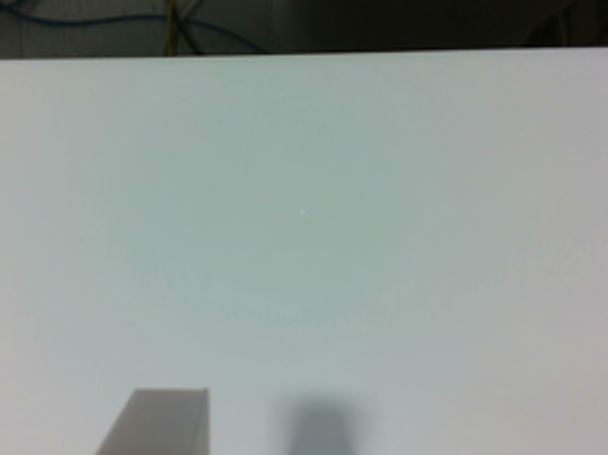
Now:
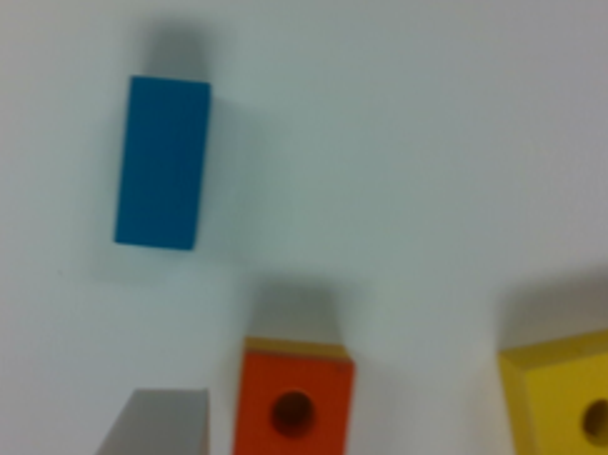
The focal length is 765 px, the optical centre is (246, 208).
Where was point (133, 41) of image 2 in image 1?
[281, 421]
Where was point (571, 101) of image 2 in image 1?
out of view
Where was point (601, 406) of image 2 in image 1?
out of view
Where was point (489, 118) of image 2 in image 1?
out of view
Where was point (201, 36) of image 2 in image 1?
[347, 415]
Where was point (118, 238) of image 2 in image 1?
out of view
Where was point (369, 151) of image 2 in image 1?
out of view
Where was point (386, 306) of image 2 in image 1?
out of view
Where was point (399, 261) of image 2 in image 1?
out of view
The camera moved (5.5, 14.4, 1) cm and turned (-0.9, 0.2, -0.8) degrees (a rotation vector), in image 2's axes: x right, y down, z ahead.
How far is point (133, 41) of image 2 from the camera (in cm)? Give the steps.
Same point in image 1: (281, 421)
Lens distortion: small
Without the rotation = (281, 421) rotated by (0.9, -0.2, 0.8) degrees = (275, 409)
Disparity in y = 409 − 41 = 368 px
Pixels from centre = 409 − 208 = 201 px
Depth = (focal length × move down − pixels from centre × move ahead) ÷ disparity = (765 × 14.4 − 201 × 1) ÷ 368 = (11016 − 201) ÷ 368 = 10815 ÷ 368 = 29.4 cm
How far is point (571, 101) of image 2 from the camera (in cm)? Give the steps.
Same point in image 1: out of view, so can't triangulate
Estimated depth ≈ 29.8 cm
